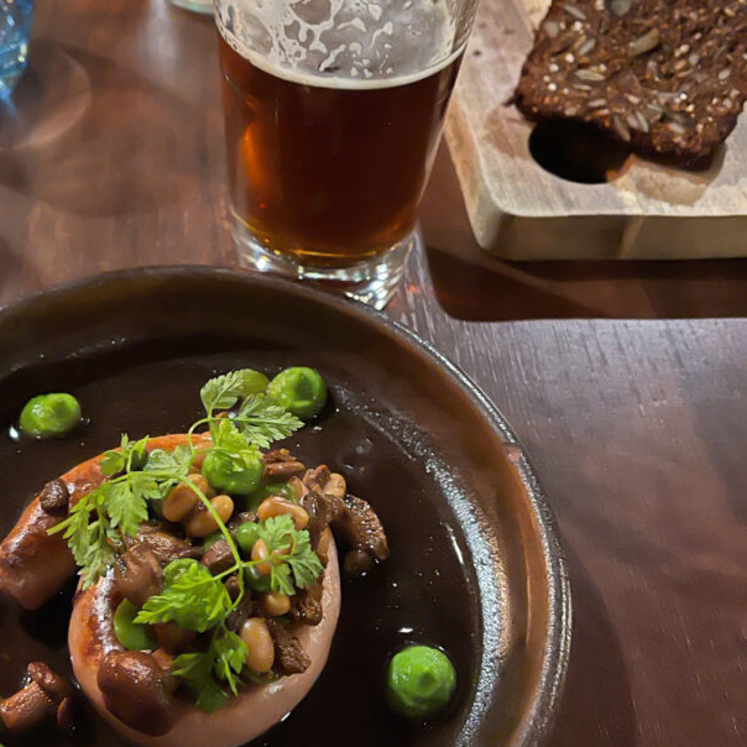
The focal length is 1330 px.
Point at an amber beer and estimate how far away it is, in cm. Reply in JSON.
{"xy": [328, 155], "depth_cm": 39.8}
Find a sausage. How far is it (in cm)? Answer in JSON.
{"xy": [175, 708], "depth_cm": 31.1}
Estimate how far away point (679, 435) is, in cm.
42.4
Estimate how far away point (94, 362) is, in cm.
39.7
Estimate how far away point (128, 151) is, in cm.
51.2
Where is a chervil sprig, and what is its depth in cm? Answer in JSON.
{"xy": [188, 578], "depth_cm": 30.5}
